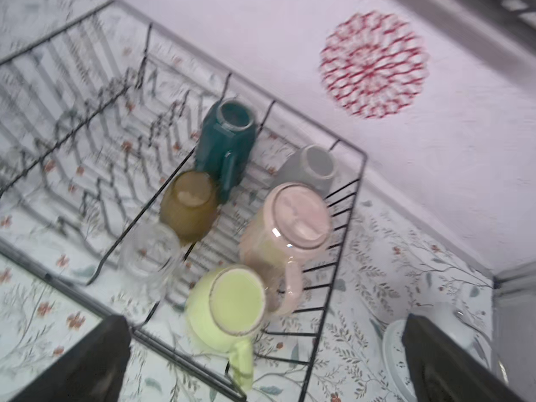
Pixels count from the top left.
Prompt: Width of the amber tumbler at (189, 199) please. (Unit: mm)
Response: 72mm

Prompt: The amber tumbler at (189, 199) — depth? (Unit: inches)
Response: 13.3in

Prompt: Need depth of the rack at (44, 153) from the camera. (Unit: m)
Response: 0.422m

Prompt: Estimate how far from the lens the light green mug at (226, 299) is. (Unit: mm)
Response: 279mm

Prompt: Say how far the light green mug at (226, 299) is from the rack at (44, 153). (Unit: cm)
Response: 35.1cm

